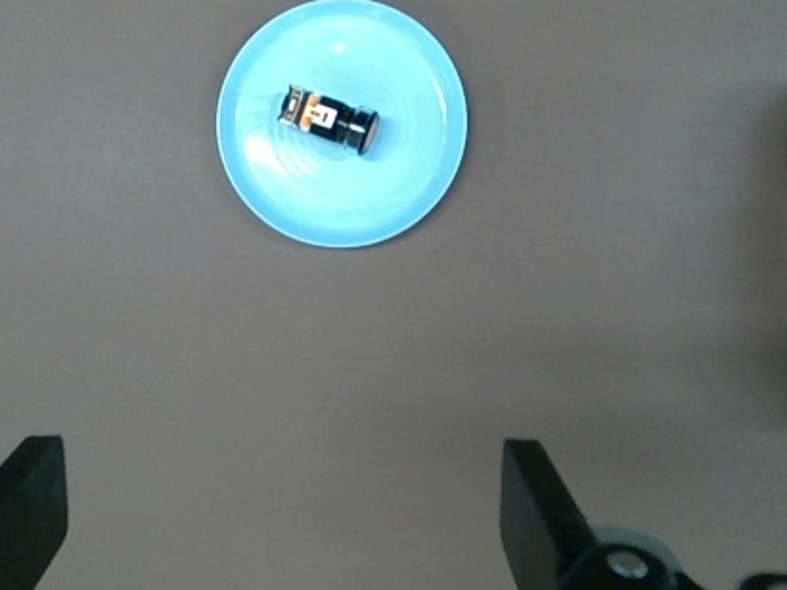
Whether the light blue plate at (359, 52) is to the gripper's right. Yes
Would the hand remain short of the light blue plate following a 80 cm forward move along its axis? No
Before grasping, in my camera's picture, do I need to go up or down to point straight at the light blue plate? up
